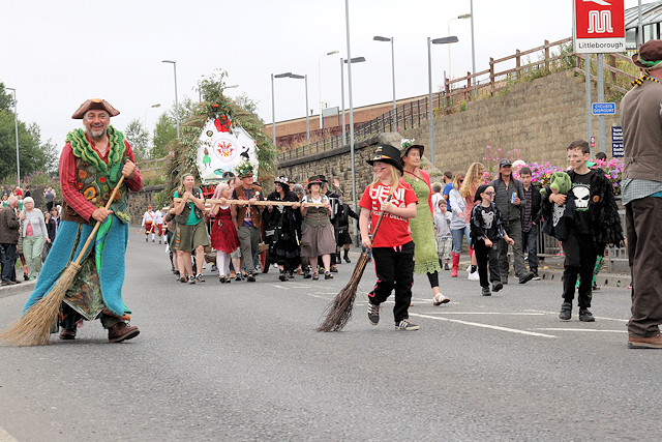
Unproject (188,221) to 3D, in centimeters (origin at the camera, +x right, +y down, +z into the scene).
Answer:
(-272, 0, 1839)

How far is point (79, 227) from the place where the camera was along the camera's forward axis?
891cm

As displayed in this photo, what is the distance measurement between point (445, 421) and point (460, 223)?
14065 mm

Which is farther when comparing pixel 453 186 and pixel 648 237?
pixel 453 186

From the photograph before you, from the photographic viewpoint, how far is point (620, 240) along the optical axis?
9.45 m

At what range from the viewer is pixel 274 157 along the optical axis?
82.0 ft

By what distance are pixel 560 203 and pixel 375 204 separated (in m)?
1.85

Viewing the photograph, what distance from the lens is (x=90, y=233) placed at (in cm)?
887

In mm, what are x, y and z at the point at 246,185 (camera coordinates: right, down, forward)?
(-1650, -688, 18797)

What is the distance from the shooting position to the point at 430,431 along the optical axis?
200 inches

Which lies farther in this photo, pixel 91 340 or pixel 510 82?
pixel 510 82

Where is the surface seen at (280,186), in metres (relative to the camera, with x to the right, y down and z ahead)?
(-0.99, -0.67, 18.89)

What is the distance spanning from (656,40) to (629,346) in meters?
2.55

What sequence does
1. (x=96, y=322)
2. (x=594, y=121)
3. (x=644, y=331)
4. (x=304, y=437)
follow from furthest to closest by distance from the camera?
(x=594, y=121), (x=96, y=322), (x=644, y=331), (x=304, y=437)

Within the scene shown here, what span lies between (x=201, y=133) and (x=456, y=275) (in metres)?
7.71

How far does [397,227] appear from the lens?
31.1 ft

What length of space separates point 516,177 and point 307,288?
13.8 feet

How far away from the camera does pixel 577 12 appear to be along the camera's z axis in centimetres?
1834

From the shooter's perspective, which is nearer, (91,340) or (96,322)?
(91,340)

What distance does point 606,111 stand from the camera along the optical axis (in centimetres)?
1838

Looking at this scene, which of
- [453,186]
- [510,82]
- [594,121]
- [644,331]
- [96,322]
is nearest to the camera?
[644,331]

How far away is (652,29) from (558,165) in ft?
38.1

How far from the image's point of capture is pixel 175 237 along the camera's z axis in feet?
62.1
